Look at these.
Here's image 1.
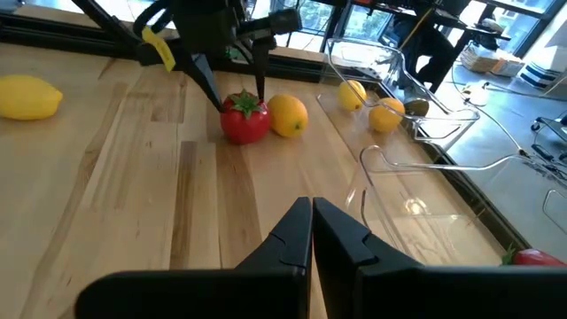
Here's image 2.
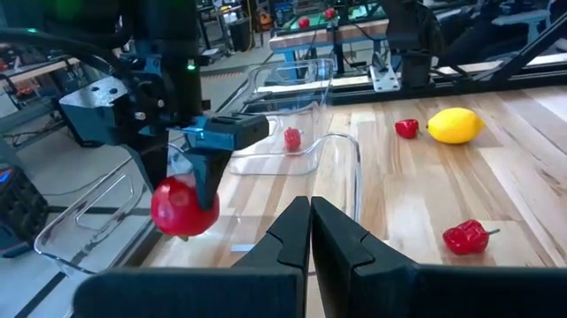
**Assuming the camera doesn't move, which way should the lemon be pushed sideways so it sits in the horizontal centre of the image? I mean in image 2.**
left

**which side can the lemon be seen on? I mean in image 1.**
left

